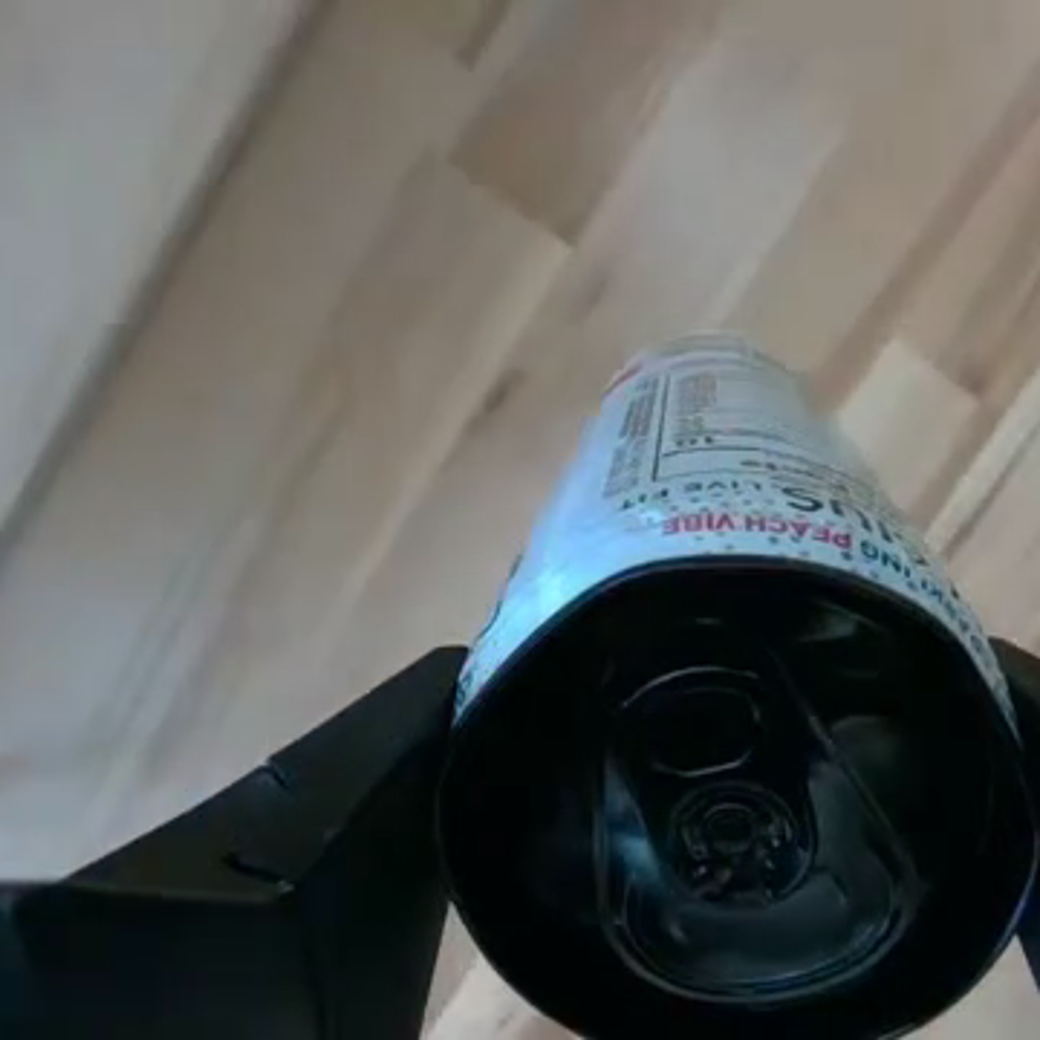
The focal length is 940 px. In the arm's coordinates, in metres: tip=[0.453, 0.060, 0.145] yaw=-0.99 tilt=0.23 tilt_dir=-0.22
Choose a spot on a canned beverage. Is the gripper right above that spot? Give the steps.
Canned beverage: at (735, 819)
Where the gripper would land: (717, 692)
Error right in the image ~ -0.004 m
Error up in the image ~ -0.003 m
Image right, in the arm's axes = (cos(yaw), sin(yaw)) = (cos(-0.99), sin(-0.99)) = (0.549, -0.836)
Image up, in the arm's axes = (-sin(yaw), cos(yaw)) = (0.836, 0.549)
Move = error right * image right + error up * image up = -0.004 * (0.549, -0.836) + (-0.003) * (0.836, 0.549) = (-0.005, 0.002) m
Goal = tip + move = (0.453, 0.060) + (-0.005, 0.002) = (0.448, 0.062) m
Distance to move = sqrt((-0.005)**2 + 0.002**2) = 0.005 m
Lined up (within 0.02 m)? 0.005 < 0.02, so yes
